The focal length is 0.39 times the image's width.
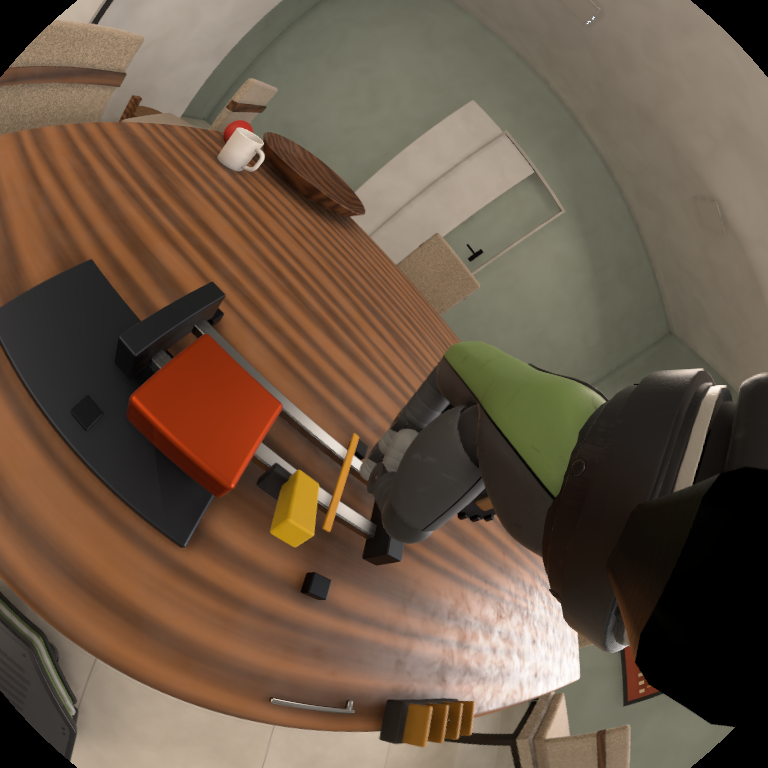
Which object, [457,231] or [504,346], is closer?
[457,231]

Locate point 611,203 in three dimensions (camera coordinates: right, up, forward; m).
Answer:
(2.485, 1.971, 2.125)

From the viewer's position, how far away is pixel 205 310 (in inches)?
8.95

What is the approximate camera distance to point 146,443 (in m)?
0.17

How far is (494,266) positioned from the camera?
286.0 centimetres

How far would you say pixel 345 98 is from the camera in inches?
79.25

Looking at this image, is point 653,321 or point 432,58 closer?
point 432,58

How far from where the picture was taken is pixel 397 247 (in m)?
2.82

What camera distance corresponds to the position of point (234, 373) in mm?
206

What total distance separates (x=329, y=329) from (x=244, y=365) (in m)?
0.23

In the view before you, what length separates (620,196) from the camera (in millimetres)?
2041

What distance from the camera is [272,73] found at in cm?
180.7

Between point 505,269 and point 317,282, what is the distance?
293.1cm

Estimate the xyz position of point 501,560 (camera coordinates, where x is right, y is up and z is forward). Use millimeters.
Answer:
(247, -371, 513)

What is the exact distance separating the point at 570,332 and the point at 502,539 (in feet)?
11.07

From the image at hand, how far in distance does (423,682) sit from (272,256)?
0.66 metres

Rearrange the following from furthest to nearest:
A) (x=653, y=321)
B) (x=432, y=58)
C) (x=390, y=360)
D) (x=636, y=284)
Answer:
1. (x=653, y=321)
2. (x=636, y=284)
3. (x=432, y=58)
4. (x=390, y=360)

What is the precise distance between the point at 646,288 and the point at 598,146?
5.932 ft

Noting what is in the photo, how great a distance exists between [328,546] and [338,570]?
0.03 metres

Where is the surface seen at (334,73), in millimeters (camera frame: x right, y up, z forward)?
(-515, 3232, 1827)

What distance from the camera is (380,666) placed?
20.9cm

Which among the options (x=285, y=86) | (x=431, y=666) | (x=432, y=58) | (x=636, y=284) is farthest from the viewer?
(x=636, y=284)

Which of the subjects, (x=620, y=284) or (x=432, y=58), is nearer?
(x=432, y=58)
